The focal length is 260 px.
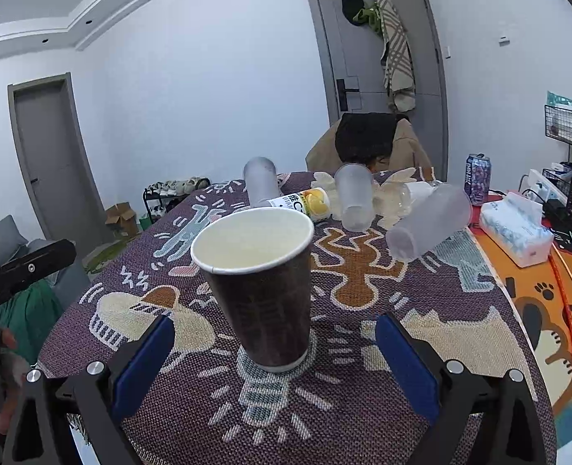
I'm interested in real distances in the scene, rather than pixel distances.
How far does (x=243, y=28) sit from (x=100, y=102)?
1656 mm

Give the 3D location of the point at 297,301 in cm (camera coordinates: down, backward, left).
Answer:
(4.8, -17.2, -0.8)

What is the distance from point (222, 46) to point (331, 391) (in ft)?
6.938

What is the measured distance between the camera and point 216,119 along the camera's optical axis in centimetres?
182.5

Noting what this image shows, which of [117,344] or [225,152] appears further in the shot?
[225,152]

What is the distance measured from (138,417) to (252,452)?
0.119 meters

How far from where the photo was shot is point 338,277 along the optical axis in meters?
0.328

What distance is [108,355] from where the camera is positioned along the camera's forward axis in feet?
0.773

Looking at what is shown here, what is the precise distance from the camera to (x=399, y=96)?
1.376m

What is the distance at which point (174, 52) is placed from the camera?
1565 mm

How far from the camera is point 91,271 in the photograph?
1.911 metres

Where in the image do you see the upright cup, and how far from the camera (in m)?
(260, 289), 0.151 m

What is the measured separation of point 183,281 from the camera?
0.363 metres

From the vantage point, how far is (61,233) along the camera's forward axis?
5.993 feet

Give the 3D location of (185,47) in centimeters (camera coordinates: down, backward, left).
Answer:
(-151.3, -153.8, 78.8)

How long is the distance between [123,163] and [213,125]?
113.6 centimetres

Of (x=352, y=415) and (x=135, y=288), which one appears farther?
(x=135, y=288)

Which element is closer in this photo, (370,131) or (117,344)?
(117,344)
